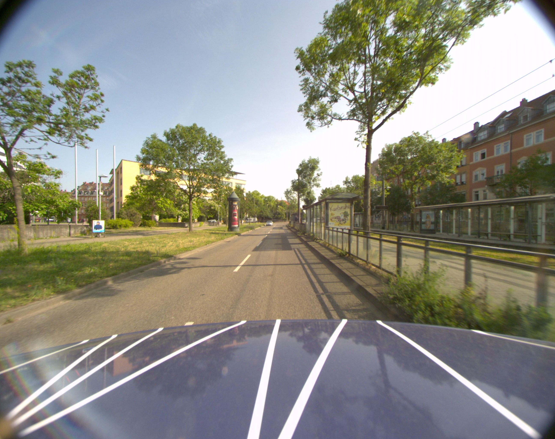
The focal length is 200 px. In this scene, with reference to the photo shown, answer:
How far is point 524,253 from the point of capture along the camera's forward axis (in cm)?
928

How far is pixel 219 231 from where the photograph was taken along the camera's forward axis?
24607mm

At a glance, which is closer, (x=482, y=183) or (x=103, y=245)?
(x=103, y=245)

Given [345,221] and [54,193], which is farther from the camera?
[54,193]

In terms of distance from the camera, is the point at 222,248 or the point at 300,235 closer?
the point at 222,248

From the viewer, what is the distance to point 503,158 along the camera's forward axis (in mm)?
30420

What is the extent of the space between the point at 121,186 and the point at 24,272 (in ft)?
227

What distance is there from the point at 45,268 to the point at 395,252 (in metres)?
10.0

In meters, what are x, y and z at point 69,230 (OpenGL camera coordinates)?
(-15.07, -0.79, -14.27)

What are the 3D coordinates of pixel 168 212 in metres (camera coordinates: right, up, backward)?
(-18.54, 1.23, -33.55)

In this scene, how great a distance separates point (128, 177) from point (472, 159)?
82.8m

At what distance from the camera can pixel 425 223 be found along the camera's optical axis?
1833 cm

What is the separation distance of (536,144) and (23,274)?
4854cm

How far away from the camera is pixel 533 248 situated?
9634mm

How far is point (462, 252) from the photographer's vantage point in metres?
10.2

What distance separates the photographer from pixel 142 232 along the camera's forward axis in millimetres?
21458

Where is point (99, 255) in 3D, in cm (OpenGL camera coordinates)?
(-734, -150, -813)

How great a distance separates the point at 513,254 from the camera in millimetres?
9269

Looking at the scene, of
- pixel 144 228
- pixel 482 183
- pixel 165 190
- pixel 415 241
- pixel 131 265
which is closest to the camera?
pixel 131 265

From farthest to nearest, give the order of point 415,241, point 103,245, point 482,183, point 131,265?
point 482,183 → point 415,241 → point 103,245 → point 131,265

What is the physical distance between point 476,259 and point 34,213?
33273 millimetres

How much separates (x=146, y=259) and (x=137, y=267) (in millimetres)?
1194

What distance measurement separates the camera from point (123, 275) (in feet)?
19.1
